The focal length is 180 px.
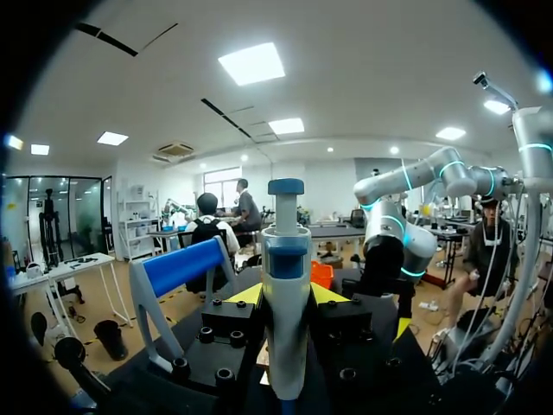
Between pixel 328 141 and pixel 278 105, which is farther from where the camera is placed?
pixel 328 141

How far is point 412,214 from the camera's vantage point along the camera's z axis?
4606mm

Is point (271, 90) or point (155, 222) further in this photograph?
point (155, 222)

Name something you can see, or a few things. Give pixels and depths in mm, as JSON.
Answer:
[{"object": "blue-barred stand", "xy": [182, 264], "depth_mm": 329}, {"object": "pipette", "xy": [287, 286], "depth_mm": 78}]

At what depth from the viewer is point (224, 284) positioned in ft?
4.59

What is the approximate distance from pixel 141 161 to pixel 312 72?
4630 millimetres

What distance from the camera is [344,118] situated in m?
2.91

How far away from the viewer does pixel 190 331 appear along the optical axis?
0.41 metres

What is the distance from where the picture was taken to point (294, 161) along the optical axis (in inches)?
218.32

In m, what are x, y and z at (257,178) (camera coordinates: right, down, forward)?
(-0.898, -1.214, 5.752)

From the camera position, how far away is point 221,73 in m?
1.51

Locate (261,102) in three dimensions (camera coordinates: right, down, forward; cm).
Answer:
(-34.9, -167.5, 230.7)

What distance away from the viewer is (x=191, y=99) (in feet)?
6.17

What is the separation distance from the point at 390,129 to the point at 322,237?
3.00 meters

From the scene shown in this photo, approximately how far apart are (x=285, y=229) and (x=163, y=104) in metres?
2.84

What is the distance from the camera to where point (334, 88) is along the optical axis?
196.6 centimetres

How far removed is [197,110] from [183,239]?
6.720ft

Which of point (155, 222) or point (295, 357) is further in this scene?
point (155, 222)
